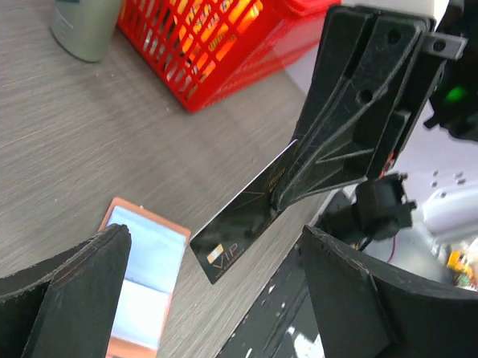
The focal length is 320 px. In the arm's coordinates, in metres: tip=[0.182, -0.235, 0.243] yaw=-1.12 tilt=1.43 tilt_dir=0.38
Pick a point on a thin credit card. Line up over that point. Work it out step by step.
Thin credit card: at (219, 244)
Where the gripper would land: (103, 311)
Offset right in the image ≈ 0.018 m
Offset up in the image ≈ 0.007 m
Image right, in the arm's axes = (cos(yaw), sin(yaw)) = (cos(-1.12), sin(-1.12)) = (0.436, -0.900)
Image up, in the arm's axes = (-sin(yaw), cos(yaw)) = (0.900, 0.436)
Move = offset right × image right + offset up × image up = 0.018 × (0.436, -0.900) + 0.007 × (0.900, 0.436) = (0.014, -0.013) m
New position = tip + move = (0.182, -0.235) + (0.014, -0.013) = (0.196, -0.248) m
Length of the move = √(0.014² + (-0.013)²) = 0.019 m
Already lined up (within 0.02 m)? 0.019 < 0.02, so yes
